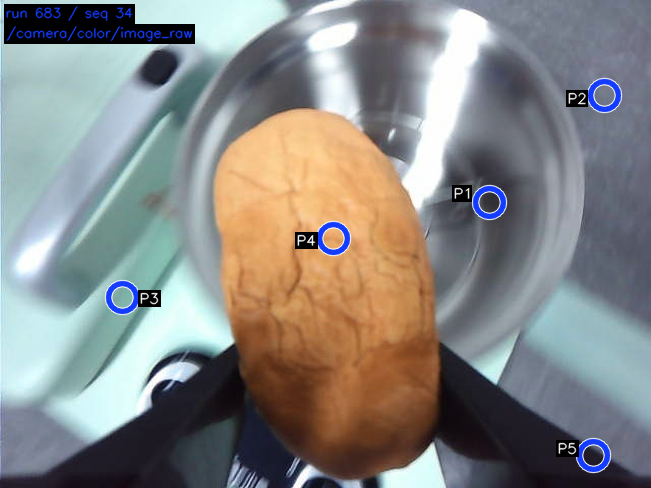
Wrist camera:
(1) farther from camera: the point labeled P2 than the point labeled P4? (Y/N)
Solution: Y.
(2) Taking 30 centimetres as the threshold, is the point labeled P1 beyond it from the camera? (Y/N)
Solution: N.
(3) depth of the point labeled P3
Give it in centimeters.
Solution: About 23.4 centimetres.
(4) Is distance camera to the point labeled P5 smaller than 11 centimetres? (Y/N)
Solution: Y.
